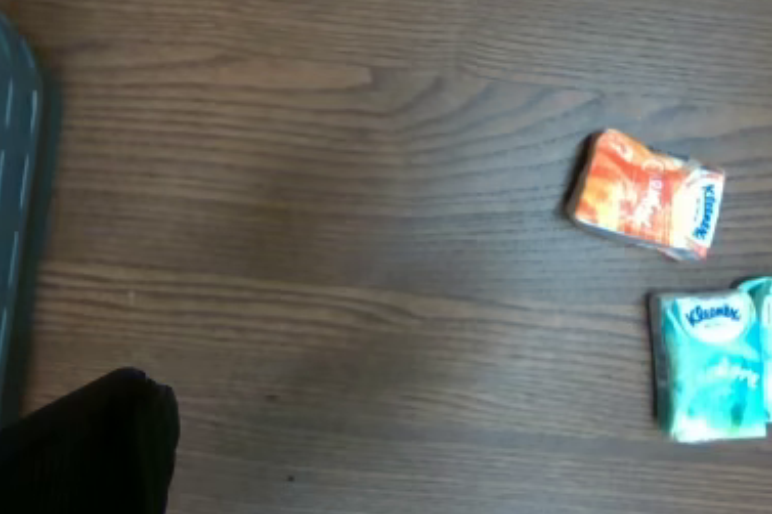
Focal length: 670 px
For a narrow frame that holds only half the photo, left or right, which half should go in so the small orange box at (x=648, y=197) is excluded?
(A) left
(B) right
A
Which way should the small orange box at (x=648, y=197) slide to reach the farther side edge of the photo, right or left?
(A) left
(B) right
A
